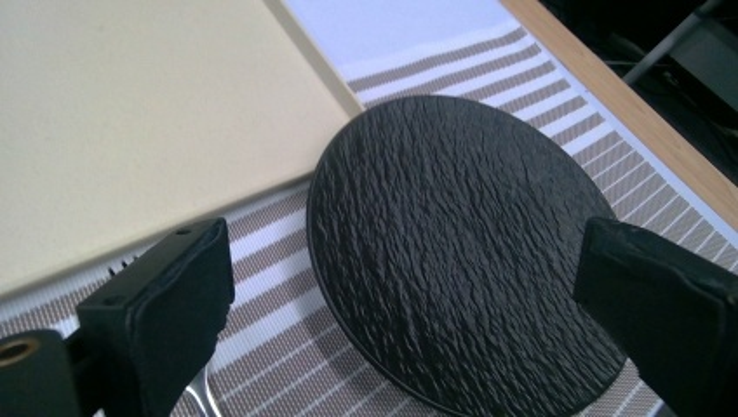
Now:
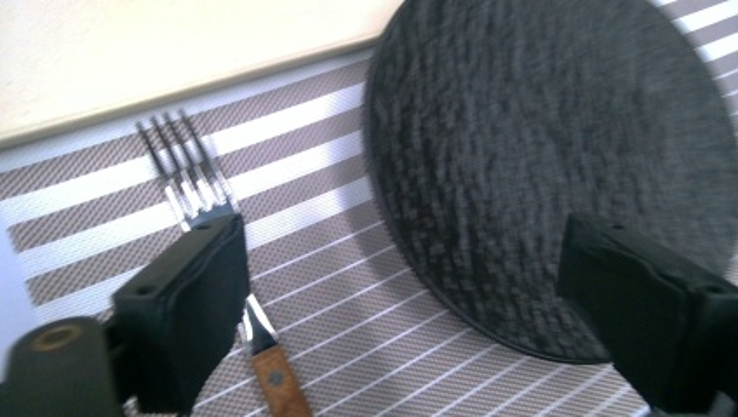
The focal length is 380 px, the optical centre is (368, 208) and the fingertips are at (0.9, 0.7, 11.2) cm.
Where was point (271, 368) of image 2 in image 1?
out of view
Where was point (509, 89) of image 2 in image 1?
[425, 195]
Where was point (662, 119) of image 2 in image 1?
[551, 201]
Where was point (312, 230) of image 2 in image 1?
[275, 341]
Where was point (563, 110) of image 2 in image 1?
[473, 205]
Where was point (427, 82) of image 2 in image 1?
[358, 200]
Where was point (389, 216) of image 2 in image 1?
[340, 316]
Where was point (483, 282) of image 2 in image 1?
[435, 362]
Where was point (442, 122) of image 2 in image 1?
[377, 229]
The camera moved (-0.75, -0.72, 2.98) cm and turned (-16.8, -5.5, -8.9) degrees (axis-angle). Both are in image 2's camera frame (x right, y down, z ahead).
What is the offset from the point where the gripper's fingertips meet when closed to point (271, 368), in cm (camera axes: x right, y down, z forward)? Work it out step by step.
Same point in image 1: out of view, so can't triangulate
Depth by eye: about 15.5 cm
Right of the camera = (x - centre x) * depth / focal length = (271 - 368) * 15.5 / 380 = -4.0 cm
Down from the camera = (y - centre y) * depth / focal length = (368 - 208) * 15.5 / 380 = 6.5 cm
From the fingertips = (right, down, depth) - fingertips = (-4.0, 6.5, 15.5) - (0.9, 0.7, 11.2) = (-4.9, 5.8, 4.3) cm
If I closed now, would that point be between the fingertips? no
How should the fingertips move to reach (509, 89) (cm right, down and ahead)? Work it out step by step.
Same point in image 1: (425, 195)
Lens distortion: small
With the camera's turn undone = (425, 195) rotated by (16.8, 5.5, 8.9) degrees = (478, 91)
Parallax in x = 478 - 509 = -31 px
Pixels from centre = 478 - 368 = 110 px
Depth = (focal length * move right - pixels from centre * move ahead) / parallax = (380 * (-0.75) - 110 * 2.98) / (-31) = (-285 - 327.8) / (-31) = -612.8 / (-31) = 19.8 cm
Right of the camera = (x - centre x) * depth / focal length = (509 - 368) * 19.8 / 380 = 7.3 cm
Down from the camera = (y - centre y) * depth / focal length = (89 - 208) * 19.8 / 380 = -6.2 cm
From the fingertips = (right, down, depth) - fingertips = (7.3, -6.2, 19.8) - (0.9, 0.7, 11.2) = (6.4, -6.9, 8.6) cm
If I closed now, would that point be between the fingertips? no
